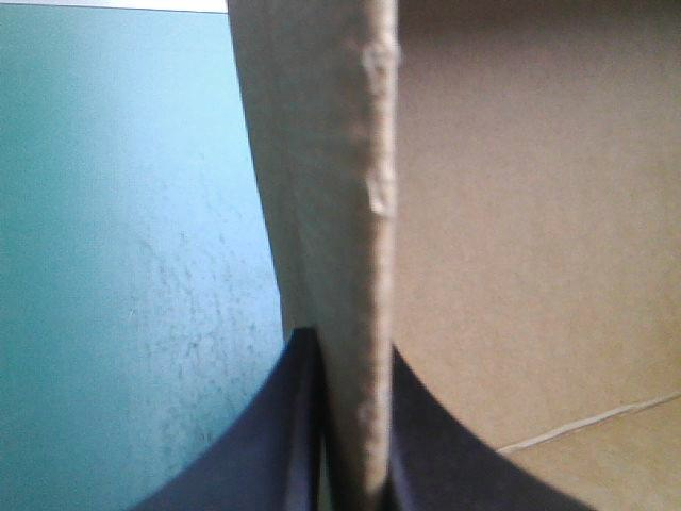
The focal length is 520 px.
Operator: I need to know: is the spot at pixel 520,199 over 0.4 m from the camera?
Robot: nope
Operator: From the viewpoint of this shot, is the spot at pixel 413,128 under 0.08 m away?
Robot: nope
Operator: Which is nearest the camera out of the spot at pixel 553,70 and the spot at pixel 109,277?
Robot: the spot at pixel 553,70
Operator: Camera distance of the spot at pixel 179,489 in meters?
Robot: about 0.063 m
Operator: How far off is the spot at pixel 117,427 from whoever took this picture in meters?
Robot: about 0.311 m
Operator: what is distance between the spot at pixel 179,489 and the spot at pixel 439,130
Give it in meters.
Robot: about 0.128 m
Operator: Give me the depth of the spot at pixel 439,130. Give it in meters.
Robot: about 0.164 m
